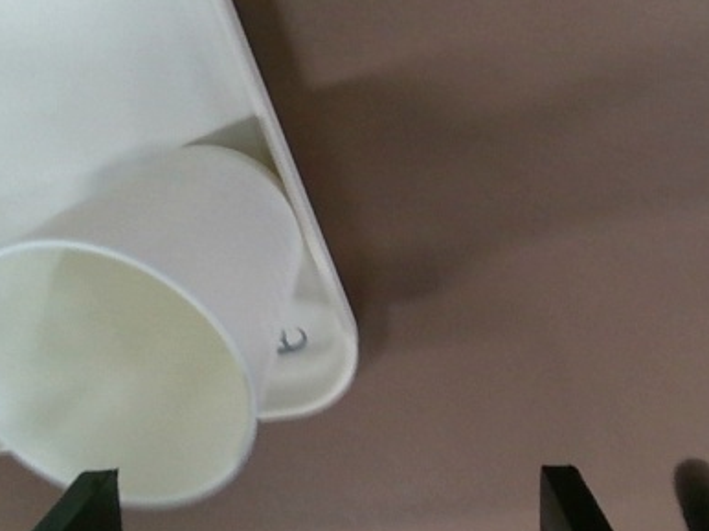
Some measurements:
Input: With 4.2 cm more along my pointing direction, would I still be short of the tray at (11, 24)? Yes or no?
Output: yes
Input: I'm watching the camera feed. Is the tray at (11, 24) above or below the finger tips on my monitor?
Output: The tray at (11, 24) appears above the finger tips in the image.
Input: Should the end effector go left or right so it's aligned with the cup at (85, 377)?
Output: I'm going with left.
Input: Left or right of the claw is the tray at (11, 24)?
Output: Left!
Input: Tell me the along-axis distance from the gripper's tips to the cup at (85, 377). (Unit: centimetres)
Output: Something like 1.7 cm.
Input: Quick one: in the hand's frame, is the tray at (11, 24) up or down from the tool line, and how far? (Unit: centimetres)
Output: You'd move 11.3 cm up.
